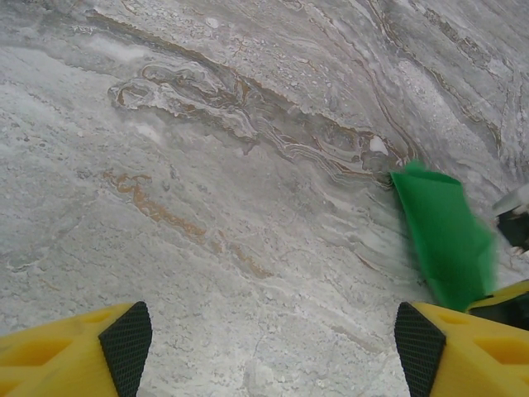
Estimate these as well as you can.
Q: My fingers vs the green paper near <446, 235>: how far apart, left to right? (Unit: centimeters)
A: 16 centimeters right, roughly.
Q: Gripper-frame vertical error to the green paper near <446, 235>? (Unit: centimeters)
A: Move 8 centimeters down.
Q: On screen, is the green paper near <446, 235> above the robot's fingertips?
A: Yes.
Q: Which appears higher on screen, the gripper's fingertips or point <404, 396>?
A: The gripper's fingertips are higher in the frame.
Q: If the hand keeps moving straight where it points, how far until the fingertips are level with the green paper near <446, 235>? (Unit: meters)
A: Approximately 0.18 meters.
